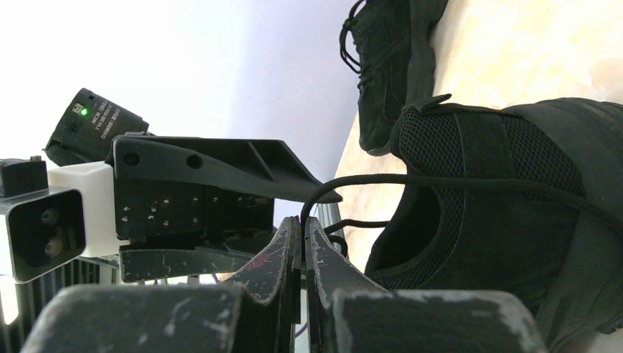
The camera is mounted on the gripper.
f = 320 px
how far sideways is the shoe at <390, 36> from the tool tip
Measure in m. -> Probably 0.101 meters right.
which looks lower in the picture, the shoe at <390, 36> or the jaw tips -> The jaw tips are lower in the picture.
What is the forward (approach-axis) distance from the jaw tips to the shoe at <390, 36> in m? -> 0.301 meters or so.
